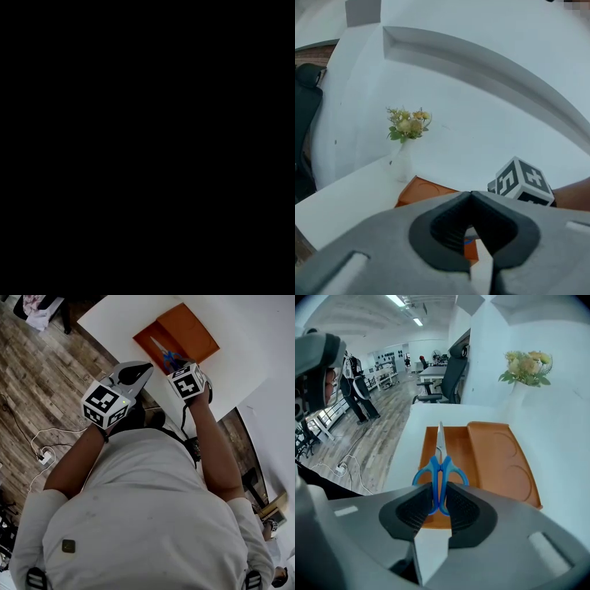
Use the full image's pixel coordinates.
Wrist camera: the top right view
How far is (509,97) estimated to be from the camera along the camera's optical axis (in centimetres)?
53.6

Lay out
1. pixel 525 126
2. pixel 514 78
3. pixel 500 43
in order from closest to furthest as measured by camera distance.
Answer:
pixel 500 43 → pixel 514 78 → pixel 525 126

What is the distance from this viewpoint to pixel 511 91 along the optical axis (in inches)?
20.67

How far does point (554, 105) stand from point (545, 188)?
2.692 ft

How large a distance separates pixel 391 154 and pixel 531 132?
951 millimetres

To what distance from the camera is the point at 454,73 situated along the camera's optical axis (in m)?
0.561

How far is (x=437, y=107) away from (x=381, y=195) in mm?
515

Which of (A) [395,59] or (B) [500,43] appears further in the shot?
(A) [395,59]

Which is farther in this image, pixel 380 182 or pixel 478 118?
pixel 478 118

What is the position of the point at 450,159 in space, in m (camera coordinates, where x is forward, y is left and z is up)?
(0.671, -0.045, -0.078)

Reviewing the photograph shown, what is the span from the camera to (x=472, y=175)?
672 millimetres

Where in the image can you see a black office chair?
(297, 120)

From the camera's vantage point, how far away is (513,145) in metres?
0.592

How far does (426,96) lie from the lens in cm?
61.6

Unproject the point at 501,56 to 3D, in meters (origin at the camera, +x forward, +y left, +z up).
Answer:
(0.365, -0.262, 0.452)

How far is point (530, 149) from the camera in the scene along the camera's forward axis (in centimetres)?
57.8

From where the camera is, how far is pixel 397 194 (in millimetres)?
412

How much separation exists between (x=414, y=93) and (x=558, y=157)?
1.177 m
